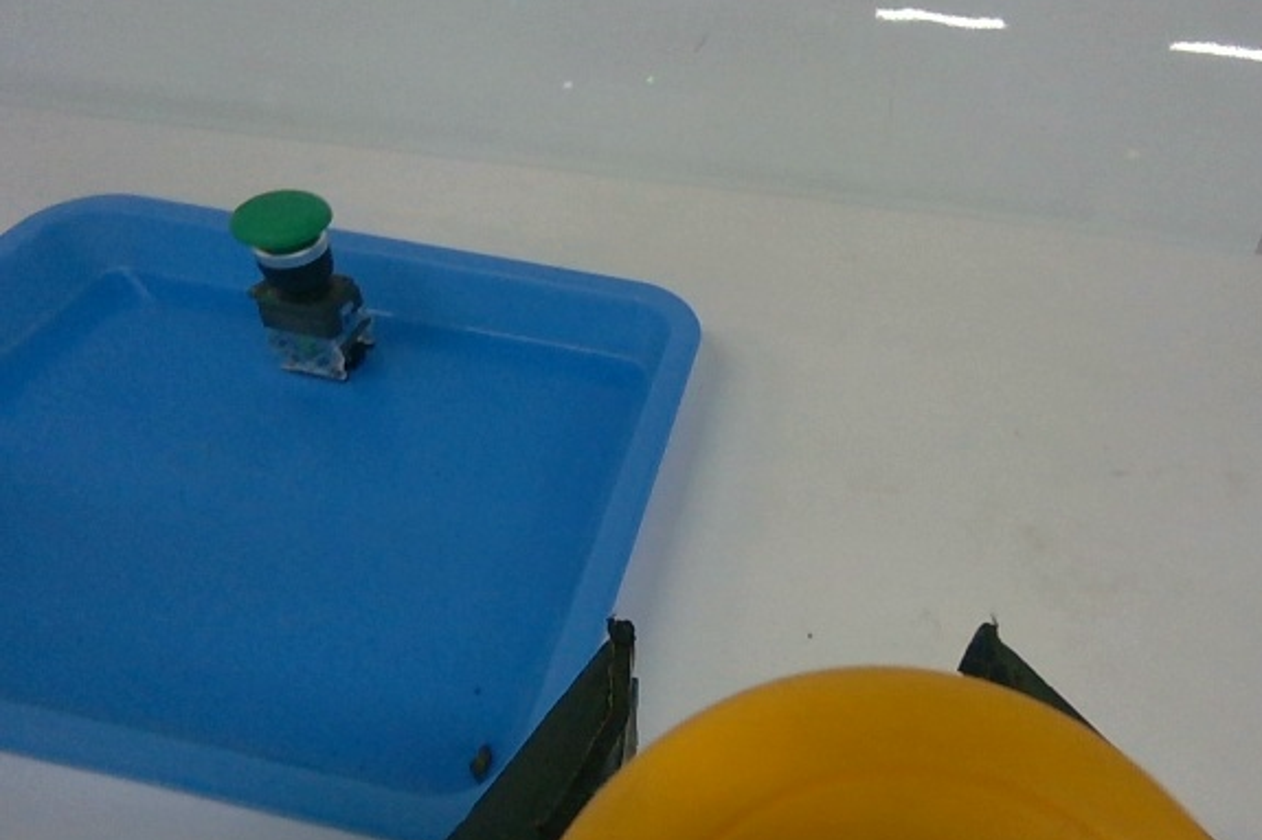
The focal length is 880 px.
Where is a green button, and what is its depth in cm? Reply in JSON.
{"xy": [279, 220], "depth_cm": 34.2}
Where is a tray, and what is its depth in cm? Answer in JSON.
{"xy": [290, 591], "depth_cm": 31.3}
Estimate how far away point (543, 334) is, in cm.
41.3
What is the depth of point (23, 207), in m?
0.474
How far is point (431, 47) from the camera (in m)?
0.528
